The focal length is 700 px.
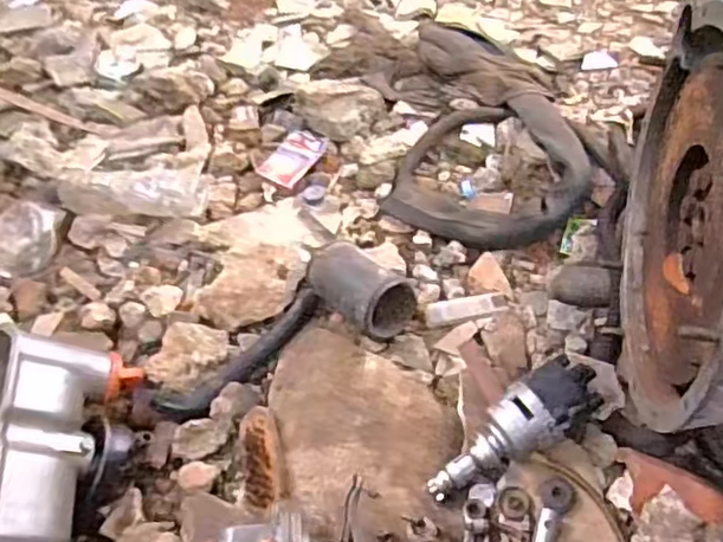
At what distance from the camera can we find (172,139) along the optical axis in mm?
1110

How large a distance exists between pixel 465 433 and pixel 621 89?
0.671m

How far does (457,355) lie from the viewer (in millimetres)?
802

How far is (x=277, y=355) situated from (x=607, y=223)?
1.384 feet

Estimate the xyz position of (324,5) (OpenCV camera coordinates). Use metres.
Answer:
(-0.063, -0.512, 1.367)

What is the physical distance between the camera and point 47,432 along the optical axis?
673 millimetres

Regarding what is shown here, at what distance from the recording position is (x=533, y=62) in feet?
3.778

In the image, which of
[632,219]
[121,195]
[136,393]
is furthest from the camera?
[121,195]

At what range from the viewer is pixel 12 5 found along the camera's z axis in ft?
5.007

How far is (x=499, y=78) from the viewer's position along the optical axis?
106.0 cm

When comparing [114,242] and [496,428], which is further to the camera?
[114,242]

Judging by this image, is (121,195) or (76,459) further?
(121,195)

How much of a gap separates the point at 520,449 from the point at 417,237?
35.8cm

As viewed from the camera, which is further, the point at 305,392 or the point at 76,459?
the point at 305,392

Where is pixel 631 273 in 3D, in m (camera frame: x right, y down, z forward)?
(0.291, 0.003, 0.716)

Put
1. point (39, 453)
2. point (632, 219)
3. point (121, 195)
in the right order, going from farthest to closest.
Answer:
point (121, 195) > point (632, 219) > point (39, 453)

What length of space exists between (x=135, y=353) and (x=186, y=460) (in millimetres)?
169

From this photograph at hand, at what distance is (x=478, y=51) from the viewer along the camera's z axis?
3.663 feet

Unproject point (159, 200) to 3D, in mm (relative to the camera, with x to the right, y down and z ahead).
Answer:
(-256, -93, 976)

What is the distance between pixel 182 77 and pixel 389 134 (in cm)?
36.6

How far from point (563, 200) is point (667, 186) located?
0.840 ft

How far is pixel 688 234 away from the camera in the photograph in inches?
23.30

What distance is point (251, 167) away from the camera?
3.527 ft
